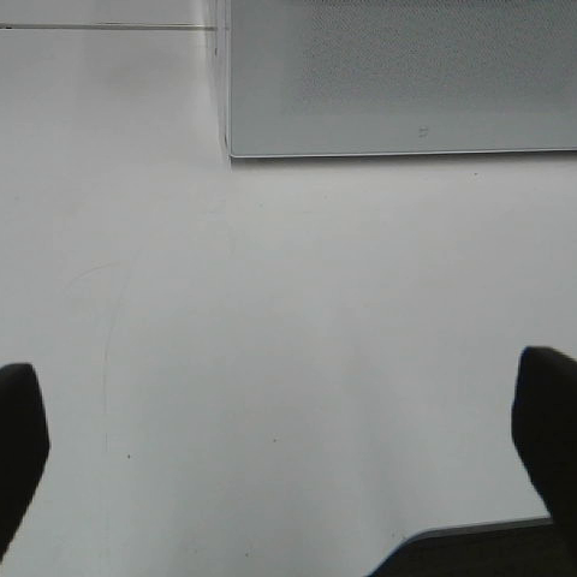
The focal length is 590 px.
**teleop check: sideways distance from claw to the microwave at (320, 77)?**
3.6 centimeters right or so.

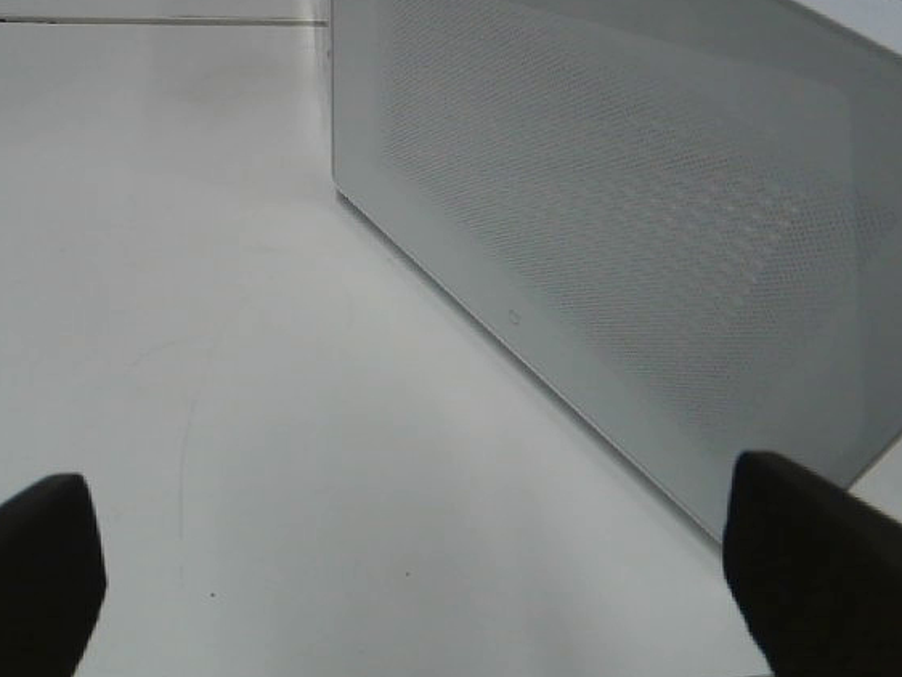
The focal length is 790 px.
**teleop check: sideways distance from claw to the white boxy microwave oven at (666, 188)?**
10.1 centimeters right or so.

